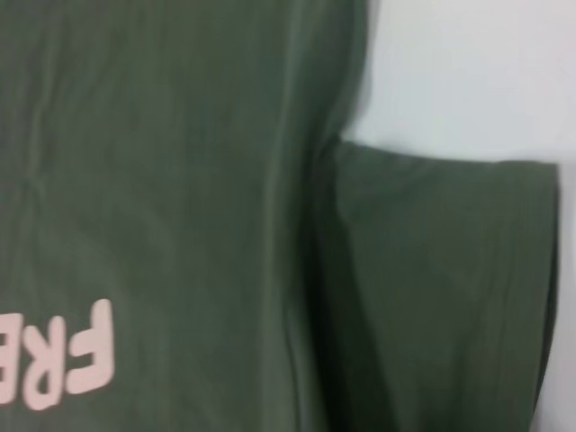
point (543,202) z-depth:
20.0 cm
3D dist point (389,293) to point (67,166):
23.1 cm
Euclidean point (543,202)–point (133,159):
22.0 cm
